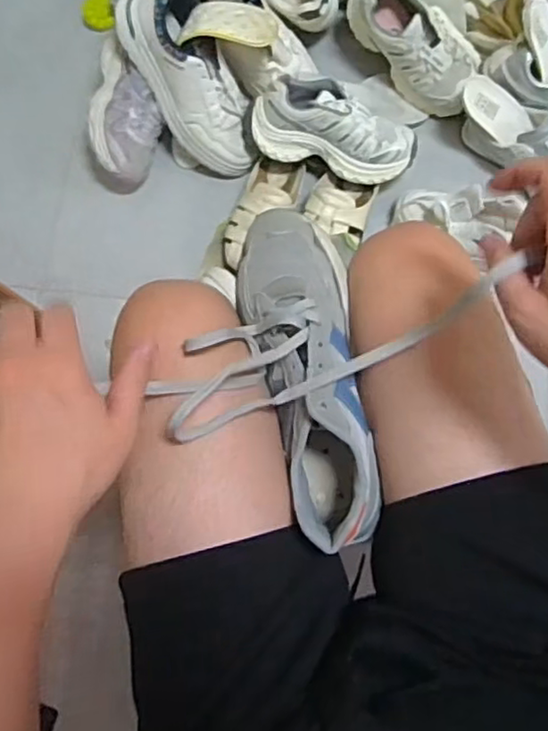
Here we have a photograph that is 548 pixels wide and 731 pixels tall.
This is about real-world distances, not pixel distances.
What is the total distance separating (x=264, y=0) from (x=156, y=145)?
292mm

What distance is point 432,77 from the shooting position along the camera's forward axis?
1.016 metres

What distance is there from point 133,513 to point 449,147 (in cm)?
83.0

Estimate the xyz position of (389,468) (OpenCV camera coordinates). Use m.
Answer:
(0.093, 0.082, 0.520)

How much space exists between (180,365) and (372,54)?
819 mm

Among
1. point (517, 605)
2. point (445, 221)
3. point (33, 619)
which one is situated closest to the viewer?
point (33, 619)

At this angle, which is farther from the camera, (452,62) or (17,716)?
(452,62)

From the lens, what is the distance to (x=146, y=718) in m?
0.513

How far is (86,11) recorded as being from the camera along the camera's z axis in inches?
44.73

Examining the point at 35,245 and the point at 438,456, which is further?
the point at 35,245

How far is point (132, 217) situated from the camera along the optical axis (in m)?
1.111

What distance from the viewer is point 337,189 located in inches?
40.00

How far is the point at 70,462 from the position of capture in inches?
14.25

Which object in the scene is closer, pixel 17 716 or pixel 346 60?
pixel 17 716

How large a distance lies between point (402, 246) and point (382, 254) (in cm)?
1.8

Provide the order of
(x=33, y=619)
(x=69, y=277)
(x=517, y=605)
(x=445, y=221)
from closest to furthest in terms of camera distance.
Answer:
(x=33, y=619), (x=517, y=605), (x=445, y=221), (x=69, y=277)

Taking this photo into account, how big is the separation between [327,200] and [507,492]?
63.8 centimetres

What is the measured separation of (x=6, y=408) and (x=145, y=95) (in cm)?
80.8

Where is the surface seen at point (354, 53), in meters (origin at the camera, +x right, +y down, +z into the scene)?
(0.141, -0.544, 1.104)

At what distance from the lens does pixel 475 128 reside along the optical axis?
1039 mm

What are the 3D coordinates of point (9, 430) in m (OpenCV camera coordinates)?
(-0.141, 0.034, 0.355)

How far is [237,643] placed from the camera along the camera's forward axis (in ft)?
1.610

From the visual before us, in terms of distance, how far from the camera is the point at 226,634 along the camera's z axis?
0.497 metres
